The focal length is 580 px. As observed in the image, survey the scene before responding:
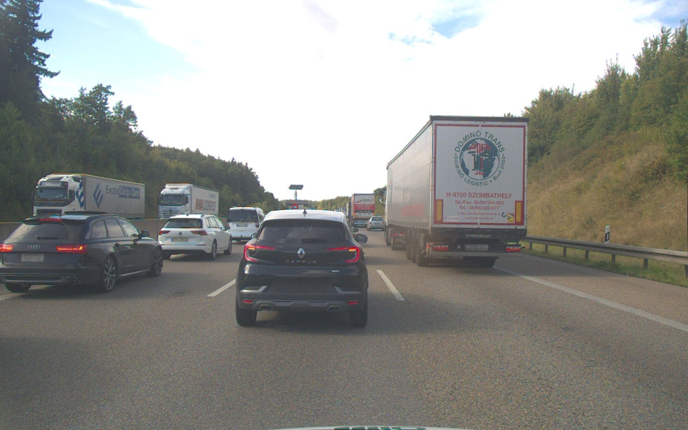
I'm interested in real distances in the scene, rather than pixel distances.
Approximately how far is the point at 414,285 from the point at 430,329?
199 inches

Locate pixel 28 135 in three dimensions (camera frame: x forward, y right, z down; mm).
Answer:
(64755, -35982, -8076)

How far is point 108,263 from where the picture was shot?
10985 mm

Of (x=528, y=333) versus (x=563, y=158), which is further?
(x=563, y=158)

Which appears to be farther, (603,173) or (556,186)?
(556,186)

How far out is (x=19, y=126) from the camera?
6422 centimetres

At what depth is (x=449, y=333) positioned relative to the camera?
7.57 meters

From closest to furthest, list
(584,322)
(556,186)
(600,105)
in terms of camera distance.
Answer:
1. (584,322)
2. (556,186)
3. (600,105)

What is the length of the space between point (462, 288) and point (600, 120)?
4389cm

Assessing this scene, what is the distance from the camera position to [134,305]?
31.6ft

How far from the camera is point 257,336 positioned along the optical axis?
284 inches

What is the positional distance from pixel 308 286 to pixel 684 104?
84.9 ft

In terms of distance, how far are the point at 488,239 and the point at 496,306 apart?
22.7 feet

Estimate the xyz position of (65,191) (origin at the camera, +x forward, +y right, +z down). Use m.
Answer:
(43.76, -21.48, -1.40)

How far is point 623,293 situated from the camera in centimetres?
1176

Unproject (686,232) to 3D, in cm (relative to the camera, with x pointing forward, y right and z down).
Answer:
(2152, 1251, 73)

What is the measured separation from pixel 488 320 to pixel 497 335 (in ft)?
3.36

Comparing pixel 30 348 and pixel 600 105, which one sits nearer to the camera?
pixel 30 348

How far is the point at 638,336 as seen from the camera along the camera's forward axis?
759cm

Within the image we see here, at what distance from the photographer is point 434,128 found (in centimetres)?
1491

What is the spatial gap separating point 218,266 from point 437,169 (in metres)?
7.05

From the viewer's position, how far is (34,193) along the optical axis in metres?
55.2

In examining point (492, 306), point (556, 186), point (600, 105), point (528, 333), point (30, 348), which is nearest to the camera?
point (30, 348)
